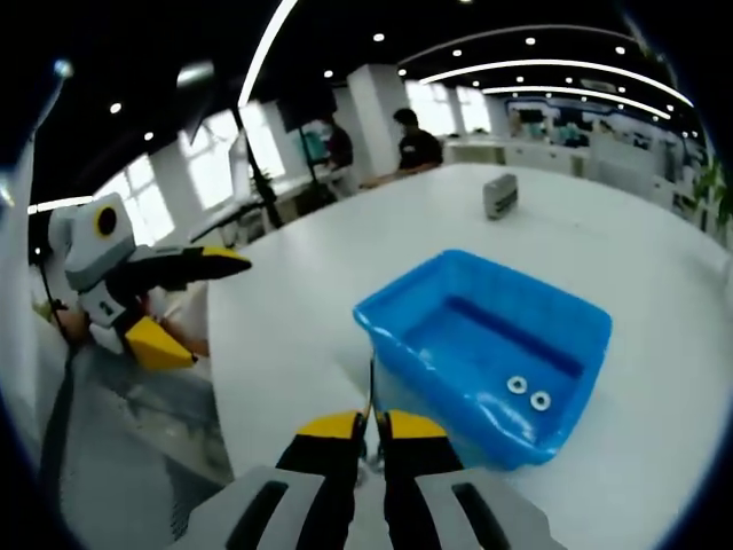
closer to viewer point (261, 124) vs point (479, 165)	point (479, 165)
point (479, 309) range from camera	9 in
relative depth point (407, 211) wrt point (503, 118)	-148 in
